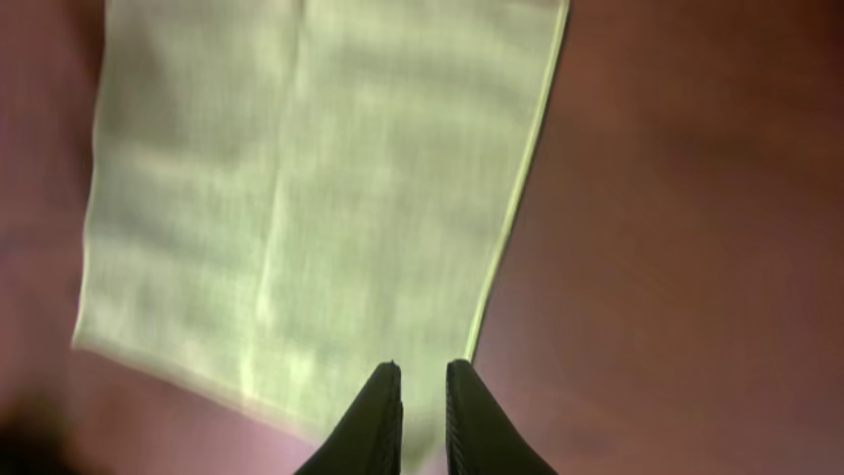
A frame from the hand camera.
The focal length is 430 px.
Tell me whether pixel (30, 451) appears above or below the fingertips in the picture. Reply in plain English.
Pixel (30, 451) appears below the fingertips in the picture.
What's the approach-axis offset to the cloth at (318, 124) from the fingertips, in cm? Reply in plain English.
In the gripper's forward direction, the gap from the tips to the cloth at (318, 124) measures 20.5 cm.
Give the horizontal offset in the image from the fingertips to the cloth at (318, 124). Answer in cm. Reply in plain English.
Relative to the jaws, the side-to-side position of the cloth at (318, 124) is 6.5 cm to the left.
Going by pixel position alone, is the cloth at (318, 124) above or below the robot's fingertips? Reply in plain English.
The cloth at (318, 124) appears above the robot's fingertips in the picture.
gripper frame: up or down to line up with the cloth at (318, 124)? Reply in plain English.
To aim directly at the cloth at (318, 124), the end effector must shift, in its own frame, up.
